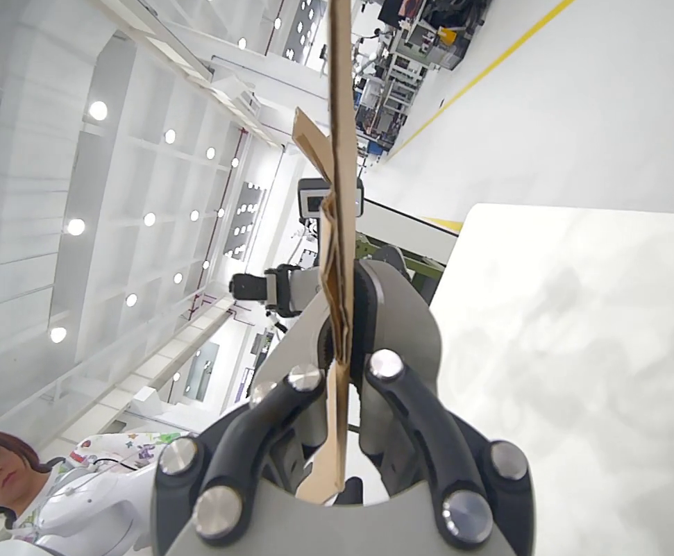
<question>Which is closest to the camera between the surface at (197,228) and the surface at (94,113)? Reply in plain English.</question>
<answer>The surface at (94,113) is in front.</answer>
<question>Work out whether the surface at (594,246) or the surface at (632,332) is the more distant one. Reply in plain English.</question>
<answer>The surface at (594,246) is the farther one.</answer>
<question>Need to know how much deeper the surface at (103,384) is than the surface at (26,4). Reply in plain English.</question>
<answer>Looks like 2.64m.</answer>
